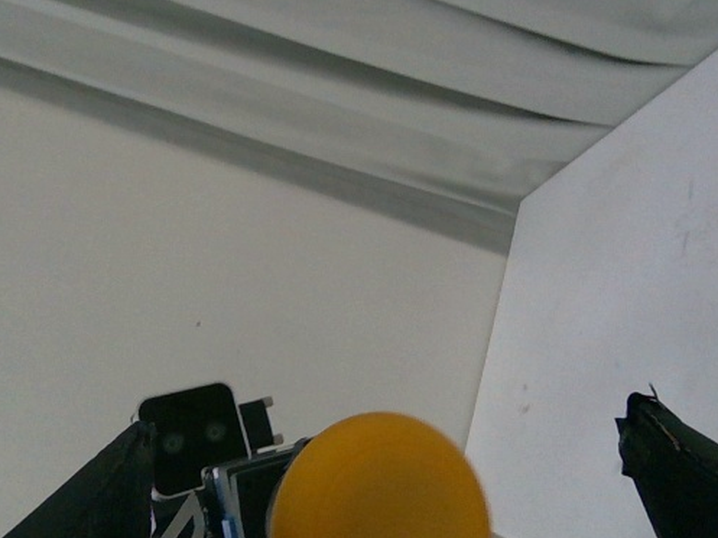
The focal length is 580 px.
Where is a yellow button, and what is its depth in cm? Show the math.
Location: (380, 532)
Opposite edges: (270, 523), (487, 523)
Size in the image = 487 - 270 = 217 px
Physical size ≈ 3.2 cm
Depth = focal length × physical size / size in the image = 580 × 3.2 / 217 = 8.6 cm
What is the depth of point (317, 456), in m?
0.087
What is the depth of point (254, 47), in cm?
63.5
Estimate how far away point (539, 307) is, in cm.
72.7
